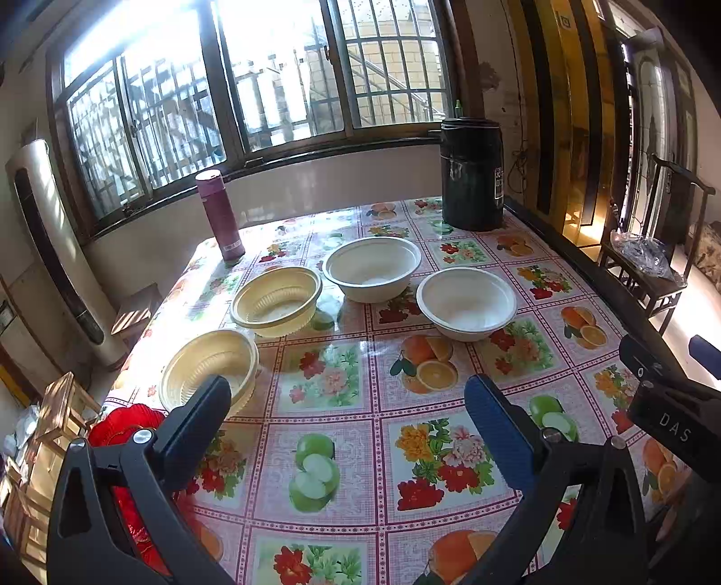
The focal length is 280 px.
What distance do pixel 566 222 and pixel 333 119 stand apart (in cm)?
138.0

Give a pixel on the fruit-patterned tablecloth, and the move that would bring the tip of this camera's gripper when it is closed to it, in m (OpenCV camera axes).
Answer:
(343,392), offset (-0.004, 0.077, 0.176)

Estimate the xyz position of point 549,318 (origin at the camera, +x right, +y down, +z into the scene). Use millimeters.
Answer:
(293, 34, 323)

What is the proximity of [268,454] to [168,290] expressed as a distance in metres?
1.79

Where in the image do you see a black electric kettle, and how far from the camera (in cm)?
(471, 173), 49.8 cm

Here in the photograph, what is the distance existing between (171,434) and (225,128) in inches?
63.63

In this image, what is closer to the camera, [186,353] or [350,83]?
[186,353]

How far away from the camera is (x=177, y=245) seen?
145.2 cm

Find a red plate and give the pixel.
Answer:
[122,423]

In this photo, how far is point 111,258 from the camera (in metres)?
1.42

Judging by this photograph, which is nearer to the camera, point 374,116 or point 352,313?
point 352,313

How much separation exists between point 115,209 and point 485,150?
2.10 m

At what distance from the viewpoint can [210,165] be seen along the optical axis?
134.2 centimetres

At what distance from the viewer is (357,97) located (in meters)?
1.22

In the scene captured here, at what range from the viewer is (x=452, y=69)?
1.04 metres

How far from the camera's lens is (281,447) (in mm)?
257

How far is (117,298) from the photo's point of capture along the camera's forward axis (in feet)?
5.22

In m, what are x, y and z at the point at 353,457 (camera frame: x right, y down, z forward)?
(0.007, 0.158, 0.238)

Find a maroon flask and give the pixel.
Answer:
[220, 215]

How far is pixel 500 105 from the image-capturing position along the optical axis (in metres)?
1.06

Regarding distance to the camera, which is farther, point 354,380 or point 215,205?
point 215,205
